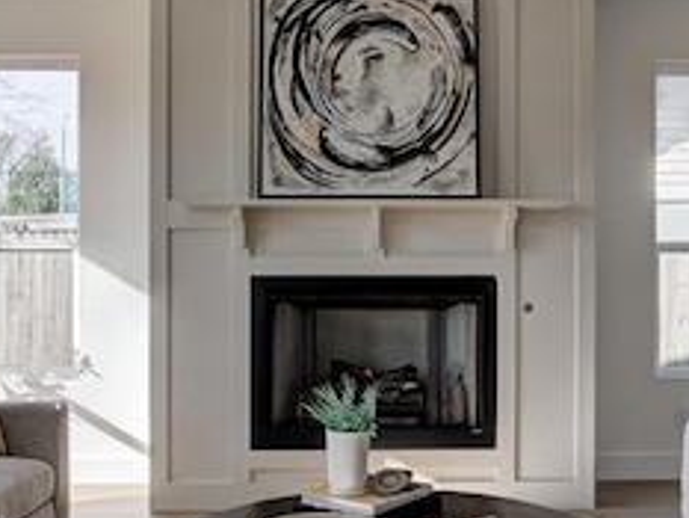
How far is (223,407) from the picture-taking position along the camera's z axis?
4441 millimetres

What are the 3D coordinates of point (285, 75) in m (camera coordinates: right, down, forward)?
(-0.27, -0.84, 4.41)

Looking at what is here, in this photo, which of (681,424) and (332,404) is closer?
(332,404)

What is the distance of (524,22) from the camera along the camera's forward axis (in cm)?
448

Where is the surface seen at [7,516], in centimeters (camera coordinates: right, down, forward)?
(-106, 82, 300)

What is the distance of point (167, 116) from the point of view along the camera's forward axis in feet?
14.5

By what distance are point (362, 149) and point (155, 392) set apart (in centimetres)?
148

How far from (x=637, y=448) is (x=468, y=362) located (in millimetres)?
1222

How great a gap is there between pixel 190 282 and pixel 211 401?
1.85 ft

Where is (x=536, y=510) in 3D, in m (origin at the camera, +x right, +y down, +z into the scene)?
(0.55, 0.71, 2.63)

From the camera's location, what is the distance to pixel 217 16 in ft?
14.7

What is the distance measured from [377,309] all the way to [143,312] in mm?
1342

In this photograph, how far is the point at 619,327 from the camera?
5031mm

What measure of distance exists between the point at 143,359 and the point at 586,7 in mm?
2892

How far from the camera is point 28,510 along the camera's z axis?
3179 millimetres

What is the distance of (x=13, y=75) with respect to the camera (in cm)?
527

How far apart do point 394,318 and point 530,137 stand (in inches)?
42.8

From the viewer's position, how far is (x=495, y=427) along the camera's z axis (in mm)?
4401

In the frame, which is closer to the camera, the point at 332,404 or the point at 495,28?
the point at 332,404

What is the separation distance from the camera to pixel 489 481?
4.40 metres
